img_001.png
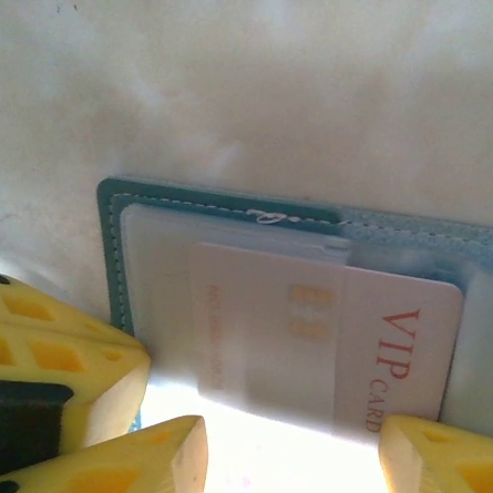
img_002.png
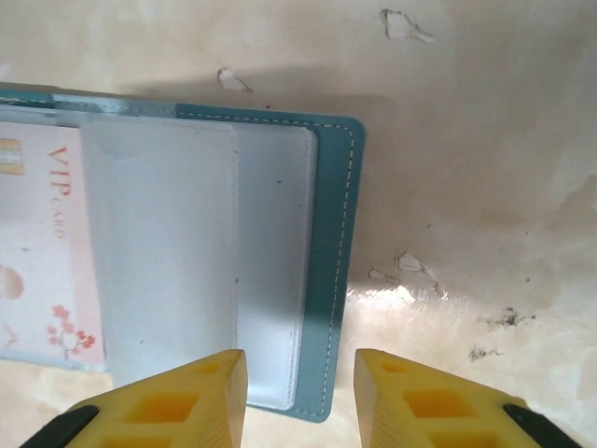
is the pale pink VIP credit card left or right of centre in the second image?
Left

